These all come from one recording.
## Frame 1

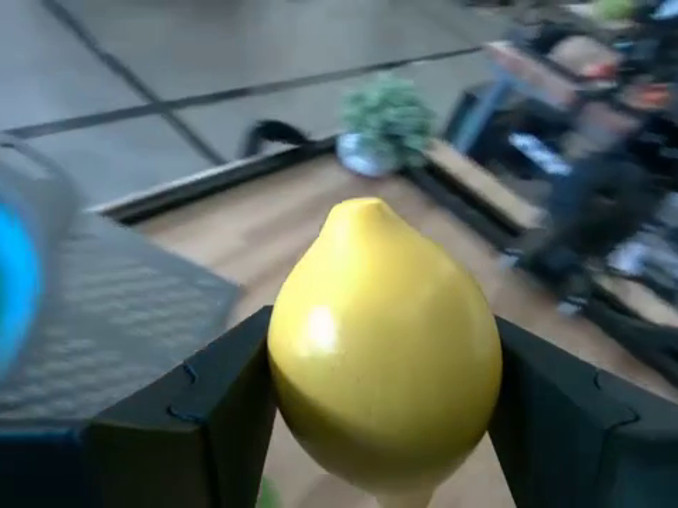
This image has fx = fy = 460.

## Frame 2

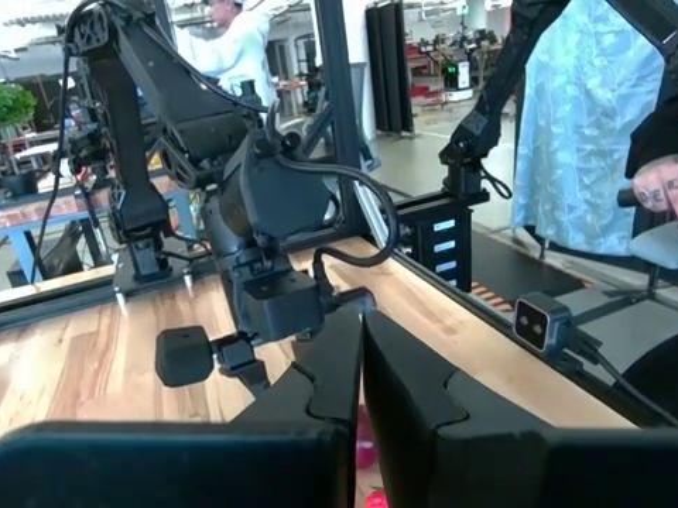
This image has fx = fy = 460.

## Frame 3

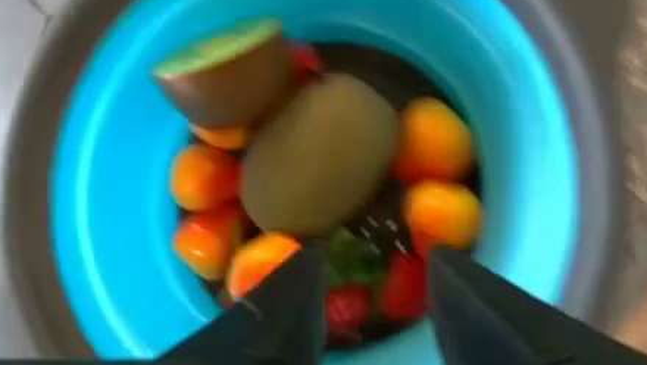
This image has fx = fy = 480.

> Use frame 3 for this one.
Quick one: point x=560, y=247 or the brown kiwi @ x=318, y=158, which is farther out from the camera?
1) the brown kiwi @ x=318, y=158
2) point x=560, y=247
1)
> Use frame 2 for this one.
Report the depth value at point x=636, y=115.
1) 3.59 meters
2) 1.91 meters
2)
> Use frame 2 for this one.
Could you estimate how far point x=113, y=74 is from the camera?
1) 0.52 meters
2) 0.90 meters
1)
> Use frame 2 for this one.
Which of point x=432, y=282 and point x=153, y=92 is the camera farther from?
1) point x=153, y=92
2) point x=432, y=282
2)
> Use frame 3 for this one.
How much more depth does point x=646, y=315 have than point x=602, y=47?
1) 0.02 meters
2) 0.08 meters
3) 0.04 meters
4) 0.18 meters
4)
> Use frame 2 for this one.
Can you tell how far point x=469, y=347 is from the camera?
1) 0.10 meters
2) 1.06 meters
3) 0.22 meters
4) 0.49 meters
4)
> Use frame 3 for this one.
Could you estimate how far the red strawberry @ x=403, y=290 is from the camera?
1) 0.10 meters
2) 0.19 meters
2)
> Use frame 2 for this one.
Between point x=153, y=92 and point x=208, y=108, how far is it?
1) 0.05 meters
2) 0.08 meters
1)
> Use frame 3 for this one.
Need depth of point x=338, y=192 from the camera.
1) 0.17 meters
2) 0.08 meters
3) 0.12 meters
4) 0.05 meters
1)
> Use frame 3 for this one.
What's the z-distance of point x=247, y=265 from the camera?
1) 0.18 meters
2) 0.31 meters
1)
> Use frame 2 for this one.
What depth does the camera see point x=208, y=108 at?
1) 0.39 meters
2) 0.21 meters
1)
